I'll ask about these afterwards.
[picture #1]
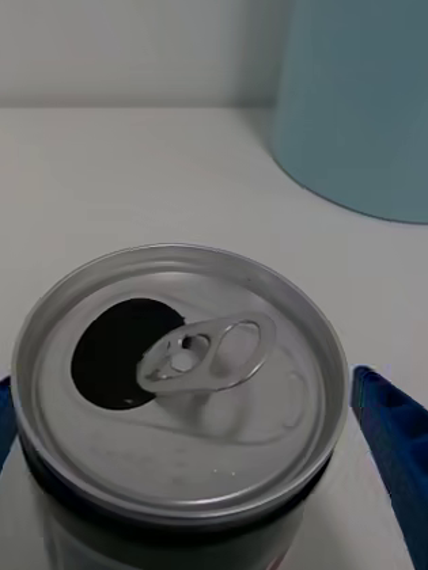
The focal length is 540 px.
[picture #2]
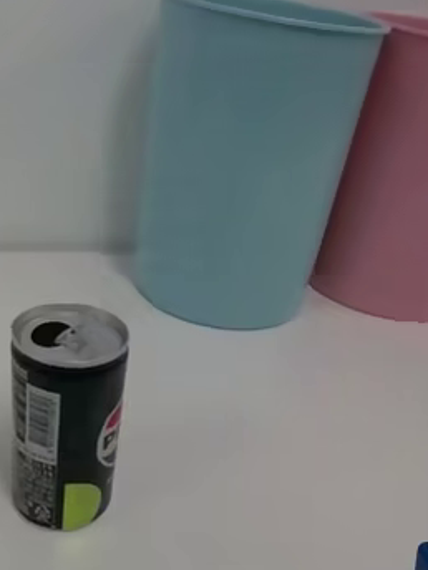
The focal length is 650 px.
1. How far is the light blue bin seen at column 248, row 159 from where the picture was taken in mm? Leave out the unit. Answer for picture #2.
463
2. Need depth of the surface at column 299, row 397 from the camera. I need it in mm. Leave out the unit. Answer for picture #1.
88
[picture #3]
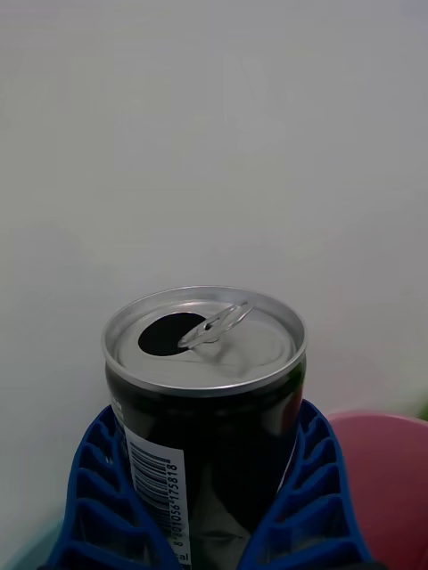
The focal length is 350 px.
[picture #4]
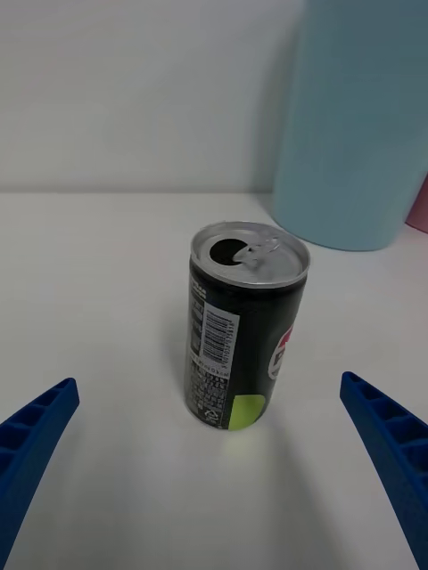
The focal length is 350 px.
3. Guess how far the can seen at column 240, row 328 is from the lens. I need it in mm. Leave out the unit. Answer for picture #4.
146
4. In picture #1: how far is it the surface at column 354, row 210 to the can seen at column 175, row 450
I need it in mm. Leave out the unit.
250
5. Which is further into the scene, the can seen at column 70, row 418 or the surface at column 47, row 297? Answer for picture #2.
surface at column 47, row 297
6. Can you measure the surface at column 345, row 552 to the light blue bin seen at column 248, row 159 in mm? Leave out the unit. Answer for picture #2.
266
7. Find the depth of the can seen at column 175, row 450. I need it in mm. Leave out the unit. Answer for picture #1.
78
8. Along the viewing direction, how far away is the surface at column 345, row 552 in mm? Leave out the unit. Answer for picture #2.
323
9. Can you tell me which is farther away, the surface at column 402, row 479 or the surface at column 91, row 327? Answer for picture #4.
surface at column 91, row 327
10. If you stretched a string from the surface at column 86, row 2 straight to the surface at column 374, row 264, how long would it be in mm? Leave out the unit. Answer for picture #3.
210
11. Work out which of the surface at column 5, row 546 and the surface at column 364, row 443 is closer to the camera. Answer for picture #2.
surface at column 5, row 546
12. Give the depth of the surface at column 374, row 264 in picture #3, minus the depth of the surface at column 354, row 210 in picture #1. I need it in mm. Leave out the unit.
-68
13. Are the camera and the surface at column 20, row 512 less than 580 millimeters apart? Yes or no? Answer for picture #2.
yes
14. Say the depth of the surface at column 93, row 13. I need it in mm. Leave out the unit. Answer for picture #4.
338
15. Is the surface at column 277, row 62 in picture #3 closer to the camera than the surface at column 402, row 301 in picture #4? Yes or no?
yes
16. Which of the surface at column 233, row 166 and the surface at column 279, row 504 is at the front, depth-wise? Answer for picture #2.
surface at column 279, row 504
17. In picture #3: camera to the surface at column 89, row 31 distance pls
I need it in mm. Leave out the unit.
135
